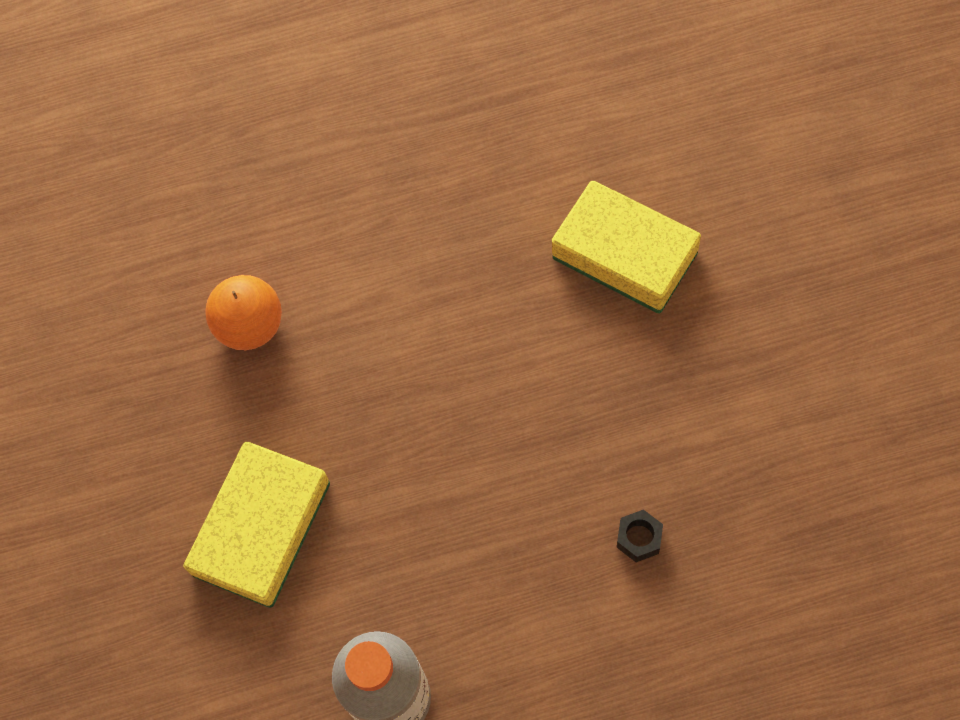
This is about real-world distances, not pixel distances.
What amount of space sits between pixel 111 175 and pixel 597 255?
431 mm

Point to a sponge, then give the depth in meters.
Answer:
(257, 524), 1.047 meters

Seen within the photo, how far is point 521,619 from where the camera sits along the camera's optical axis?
1.035 meters

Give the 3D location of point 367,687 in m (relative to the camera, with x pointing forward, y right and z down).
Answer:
(0.896, -0.072, 0.211)

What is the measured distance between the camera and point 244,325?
1.091 metres

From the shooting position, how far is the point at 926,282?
1.124 meters

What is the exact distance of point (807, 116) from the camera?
46.90 inches

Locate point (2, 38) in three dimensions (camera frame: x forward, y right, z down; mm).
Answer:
(1273, -437, -294)

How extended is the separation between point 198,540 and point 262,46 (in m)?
0.467

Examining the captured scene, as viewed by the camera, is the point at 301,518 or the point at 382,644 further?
the point at 301,518

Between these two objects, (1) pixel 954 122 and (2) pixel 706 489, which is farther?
(1) pixel 954 122

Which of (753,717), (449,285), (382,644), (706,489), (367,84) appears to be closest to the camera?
(382,644)

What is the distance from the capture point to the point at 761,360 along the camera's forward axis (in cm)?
110.6

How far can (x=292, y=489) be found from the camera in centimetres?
105.7

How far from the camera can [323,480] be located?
1063 mm

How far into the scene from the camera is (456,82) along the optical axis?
4.021 ft

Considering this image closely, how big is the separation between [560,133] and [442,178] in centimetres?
11.0

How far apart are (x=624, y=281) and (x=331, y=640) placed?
0.361 metres
